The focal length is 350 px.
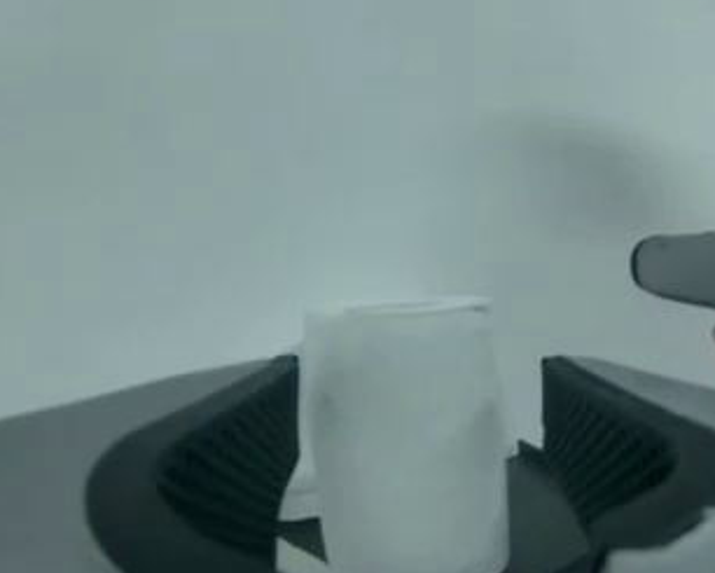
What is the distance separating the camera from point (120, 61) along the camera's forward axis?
0.157 metres

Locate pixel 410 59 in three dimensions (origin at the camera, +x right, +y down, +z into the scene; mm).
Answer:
(29, -145, 195)

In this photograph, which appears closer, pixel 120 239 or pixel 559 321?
pixel 120 239

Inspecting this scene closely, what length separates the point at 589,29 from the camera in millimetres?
243

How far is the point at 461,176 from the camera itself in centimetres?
19.9

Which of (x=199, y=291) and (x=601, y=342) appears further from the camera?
(x=601, y=342)

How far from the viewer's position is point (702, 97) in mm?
297

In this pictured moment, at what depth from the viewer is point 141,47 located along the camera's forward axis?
0.160 m

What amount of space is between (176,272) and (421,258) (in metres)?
0.123

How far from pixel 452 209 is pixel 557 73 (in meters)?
0.172

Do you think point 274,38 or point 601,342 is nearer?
point 274,38

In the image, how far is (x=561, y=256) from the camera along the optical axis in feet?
0.702

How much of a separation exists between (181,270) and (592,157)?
29.1 centimetres

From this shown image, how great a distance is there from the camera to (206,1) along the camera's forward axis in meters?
0.166

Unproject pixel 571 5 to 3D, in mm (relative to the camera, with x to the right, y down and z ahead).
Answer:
(212, -280, 238)

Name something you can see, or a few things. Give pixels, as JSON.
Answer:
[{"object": "roll", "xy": [405, 459]}]

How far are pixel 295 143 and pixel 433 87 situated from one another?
0.323 feet

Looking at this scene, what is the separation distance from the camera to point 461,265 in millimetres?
197
